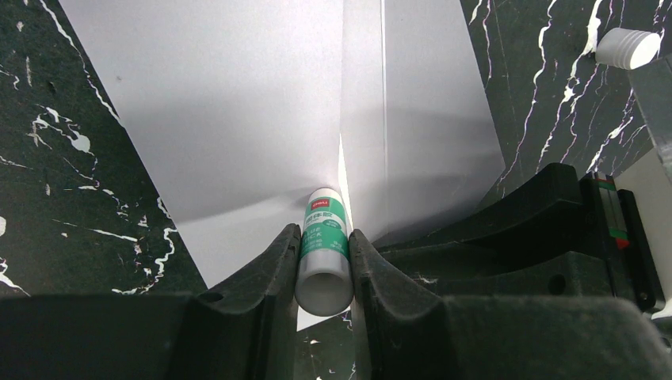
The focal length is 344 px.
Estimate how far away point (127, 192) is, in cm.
14.2
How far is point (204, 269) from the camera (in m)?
0.177
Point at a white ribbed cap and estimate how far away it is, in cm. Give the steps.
Pixel: (626, 47)
Endpoints: (624, 69), (631, 29)
Size in pixels = sqrt((631 - 624)**2 + (69 - 29)**2) = 41 px
Real size ~ 2.1 cm
Depth = focal length * real size / size in pixels = 344 * 2.1 / 41 = 17.6 cm
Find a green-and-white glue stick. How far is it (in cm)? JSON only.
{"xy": [326, 226], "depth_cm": 13.5}
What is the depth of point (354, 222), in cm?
20.0
